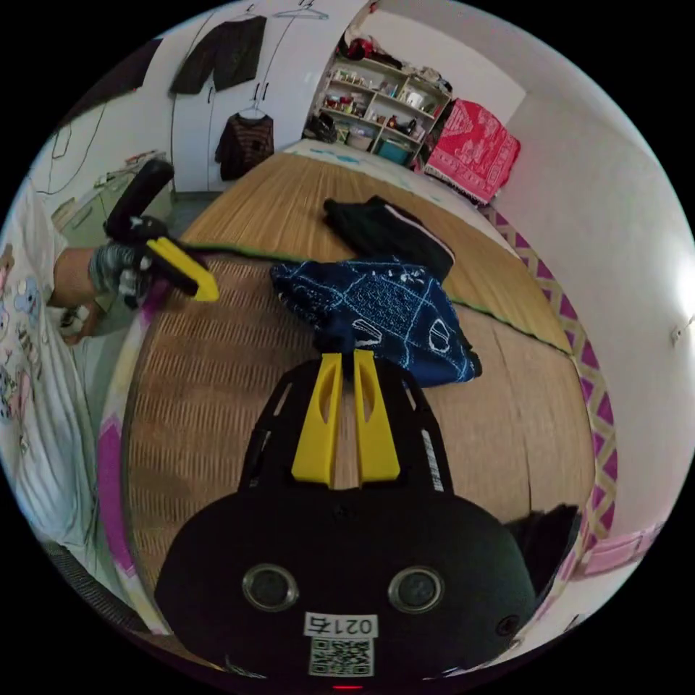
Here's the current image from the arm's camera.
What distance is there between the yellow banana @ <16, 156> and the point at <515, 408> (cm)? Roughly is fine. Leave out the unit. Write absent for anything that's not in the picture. absent
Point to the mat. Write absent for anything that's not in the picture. <217, 362>
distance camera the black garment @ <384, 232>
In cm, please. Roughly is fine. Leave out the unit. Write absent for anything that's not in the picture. 46
